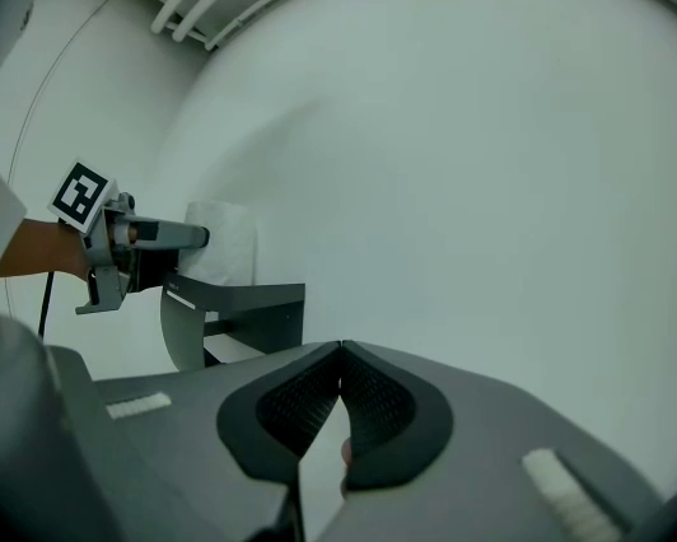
Tell me how far it is between the spot at (368,403) and the spot at (340,230). (in inches)
7.0 in
Looking at this photo, is the spot at (340,230) farther from the camera than the spot at (416,236)?
yes
depth check: the spot at (302,215) beyond the spot at (477,144)?
yes
